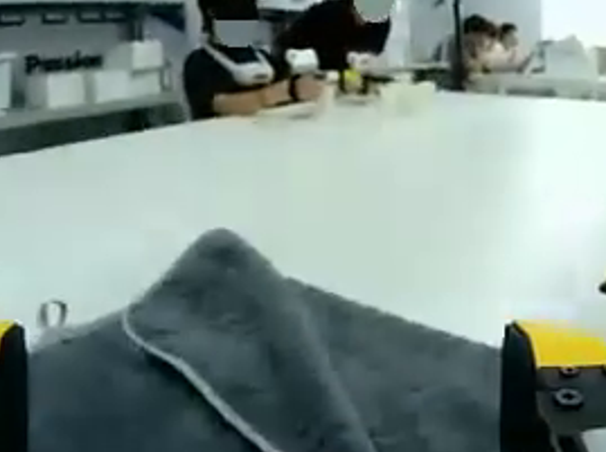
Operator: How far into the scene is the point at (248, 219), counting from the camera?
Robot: 603 mm
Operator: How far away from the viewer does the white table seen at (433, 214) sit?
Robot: 603 mm
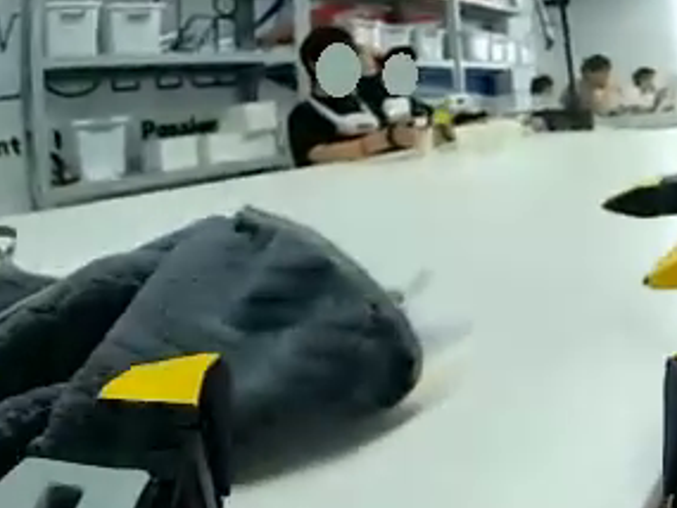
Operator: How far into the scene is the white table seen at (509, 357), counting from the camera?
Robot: 269 mm
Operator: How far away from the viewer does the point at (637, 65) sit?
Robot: 4782 mm
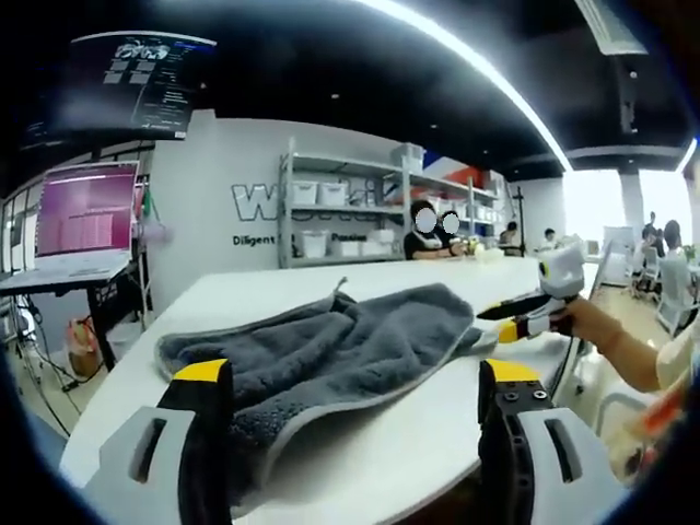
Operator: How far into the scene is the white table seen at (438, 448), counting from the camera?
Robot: 127 mm
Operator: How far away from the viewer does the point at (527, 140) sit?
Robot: 2926 mm
